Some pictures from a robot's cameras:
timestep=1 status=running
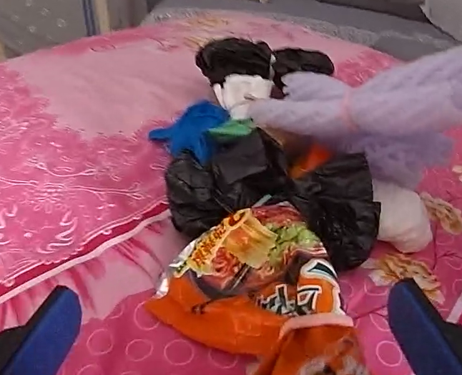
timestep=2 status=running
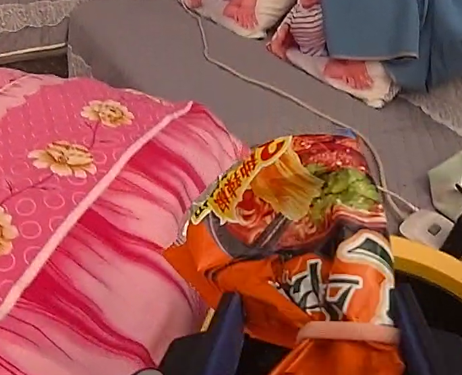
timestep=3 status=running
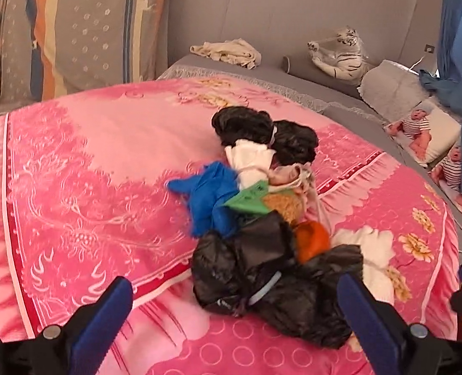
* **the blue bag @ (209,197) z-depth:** 22.1 centimeters
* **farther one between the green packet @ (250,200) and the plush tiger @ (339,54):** The plush tiger
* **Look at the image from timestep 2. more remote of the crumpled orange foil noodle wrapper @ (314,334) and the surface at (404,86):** The surface at (404,86)
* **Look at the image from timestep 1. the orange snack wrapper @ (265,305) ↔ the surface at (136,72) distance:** 40.9 centimeters
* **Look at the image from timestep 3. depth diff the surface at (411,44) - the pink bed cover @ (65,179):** 158.5 centimeters
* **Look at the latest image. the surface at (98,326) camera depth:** 7.2 centimeters
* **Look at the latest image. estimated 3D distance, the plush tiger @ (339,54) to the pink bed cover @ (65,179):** 231.3 centimeters
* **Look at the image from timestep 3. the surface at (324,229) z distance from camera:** 19.2 centimeters
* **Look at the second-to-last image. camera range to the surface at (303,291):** 11.4 centimeters
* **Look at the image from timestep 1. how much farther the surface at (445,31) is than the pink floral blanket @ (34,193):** 151.7 centimeters
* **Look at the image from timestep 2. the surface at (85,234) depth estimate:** 25.7 centimeters
